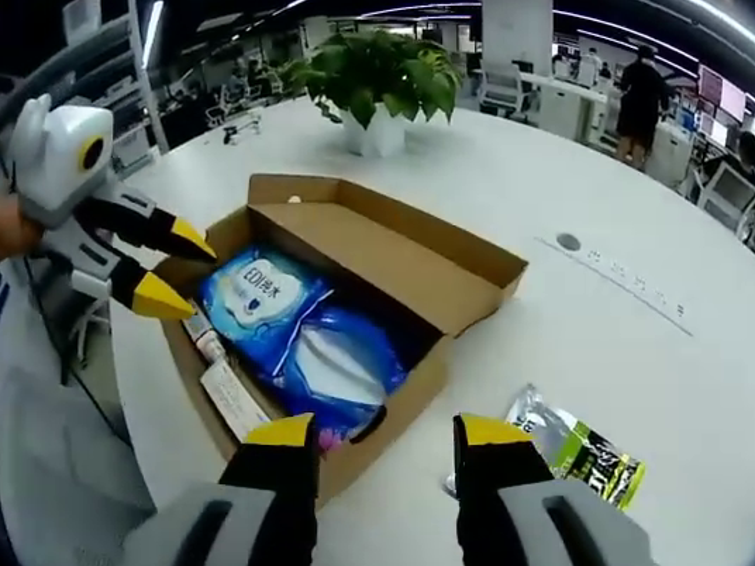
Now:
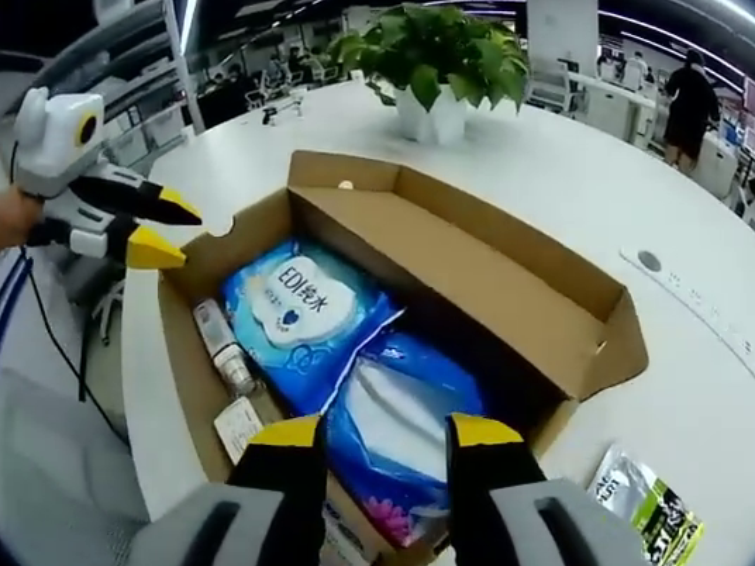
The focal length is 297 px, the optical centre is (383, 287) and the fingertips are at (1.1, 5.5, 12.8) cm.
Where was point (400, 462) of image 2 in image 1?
[334, 395]
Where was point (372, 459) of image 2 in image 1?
[312, 392]
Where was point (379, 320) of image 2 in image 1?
[316, 297]
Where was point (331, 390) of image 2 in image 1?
[284, 350]
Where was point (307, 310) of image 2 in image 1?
[266, 297]
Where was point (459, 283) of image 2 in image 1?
[376, 267]
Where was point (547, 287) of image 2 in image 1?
[454, 266]
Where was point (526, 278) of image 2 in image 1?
[437, 261]
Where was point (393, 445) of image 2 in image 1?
[329, 384]
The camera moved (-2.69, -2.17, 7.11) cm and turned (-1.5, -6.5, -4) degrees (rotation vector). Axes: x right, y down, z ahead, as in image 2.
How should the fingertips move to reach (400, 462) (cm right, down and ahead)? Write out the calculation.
Same point in image 1: (334, 395)
Lens distortion: too large to triangulate
Depth by eye ≈ 13.7 cm
Right of the camera ≈ 0.9 cm
Down from the camera ≈ 9.2 cm
From the fingertips = (right, down, depth) − fingertips = (0.9, 9.2, 13.7) − (1.1, 5.5, 12.8) = (-0.2, 3.7, 0.9) cm
Would the fingertips close on that exact spot? no
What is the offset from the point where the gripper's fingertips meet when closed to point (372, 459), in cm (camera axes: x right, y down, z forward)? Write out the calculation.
Same point in image 1: (312, 392)
Lens distortion: too large to triangulate
Depth by eye ≈ 13.3 cm
Right of the camera ≈ -0.6 cm
Down from the camera ≈ 8.8 cm
From the fingertips = (right, down, depth) − fingertips = (-0.6, 8.8, 13.3) − (1.1, 5.5, 12.8) = (-1.7, 3.3, 0.5) cm
Would the fingertips close on that exact spot? no
